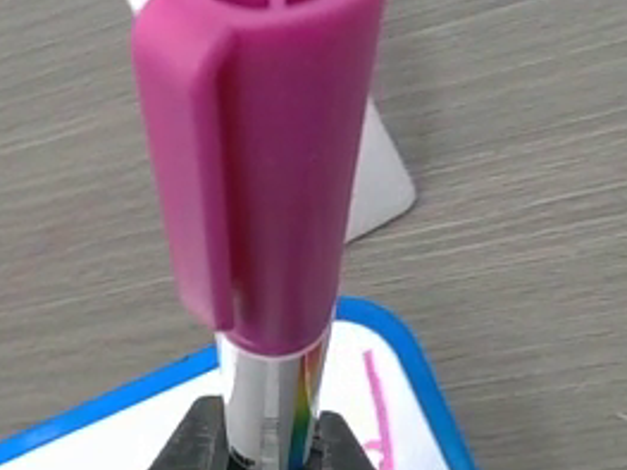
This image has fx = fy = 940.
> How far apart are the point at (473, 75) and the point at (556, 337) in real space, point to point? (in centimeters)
~12.2 cm
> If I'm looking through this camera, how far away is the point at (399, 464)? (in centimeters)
~23.0 cm
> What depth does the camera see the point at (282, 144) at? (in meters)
~0.058 m
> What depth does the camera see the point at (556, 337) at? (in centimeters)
~33.9 cm
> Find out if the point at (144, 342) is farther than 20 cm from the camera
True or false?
true
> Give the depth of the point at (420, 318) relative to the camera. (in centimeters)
~36.1 cm
